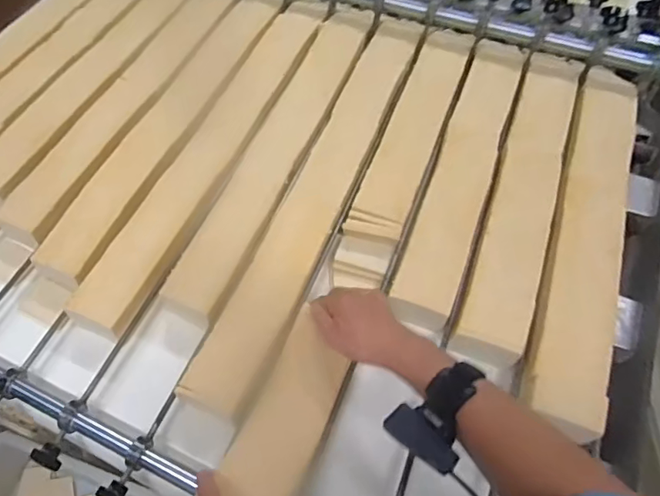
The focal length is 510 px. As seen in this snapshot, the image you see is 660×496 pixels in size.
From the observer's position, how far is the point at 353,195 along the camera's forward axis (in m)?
0.76

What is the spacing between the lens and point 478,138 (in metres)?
0.84

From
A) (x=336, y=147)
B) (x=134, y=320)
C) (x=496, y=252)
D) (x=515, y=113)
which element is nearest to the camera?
(x=134, y=320)

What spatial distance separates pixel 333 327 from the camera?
1.838 ft

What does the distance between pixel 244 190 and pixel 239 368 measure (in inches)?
10.78

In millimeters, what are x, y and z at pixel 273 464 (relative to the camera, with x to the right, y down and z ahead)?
(-61, 230, 523)

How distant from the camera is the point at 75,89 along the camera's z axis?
0.86 metres

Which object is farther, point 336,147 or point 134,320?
point 336,147

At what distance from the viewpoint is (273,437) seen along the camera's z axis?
549mm

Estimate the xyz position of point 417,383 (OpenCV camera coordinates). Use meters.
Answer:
(0.082, 0.134, 0.514)

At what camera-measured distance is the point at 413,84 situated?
90.4cm

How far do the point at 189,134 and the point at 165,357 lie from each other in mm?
351

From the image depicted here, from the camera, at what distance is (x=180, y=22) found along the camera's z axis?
0.99m

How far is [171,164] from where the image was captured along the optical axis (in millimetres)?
761

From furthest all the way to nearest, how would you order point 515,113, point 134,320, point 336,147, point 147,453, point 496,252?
point 515,113 → point 336,147 → point 496,252 → point 134,320 → point 147,453

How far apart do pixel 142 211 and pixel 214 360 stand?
0.27m

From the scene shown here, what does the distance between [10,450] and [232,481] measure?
64.7cm

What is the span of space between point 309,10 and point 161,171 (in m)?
0.45

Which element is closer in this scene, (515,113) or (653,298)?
(653,298)

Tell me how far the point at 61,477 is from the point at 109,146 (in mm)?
646

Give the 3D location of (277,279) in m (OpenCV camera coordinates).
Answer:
(-0.072, 0.043, 0.665)

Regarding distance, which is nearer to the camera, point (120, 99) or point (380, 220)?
point (380, 220)

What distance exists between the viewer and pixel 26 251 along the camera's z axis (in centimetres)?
72.6
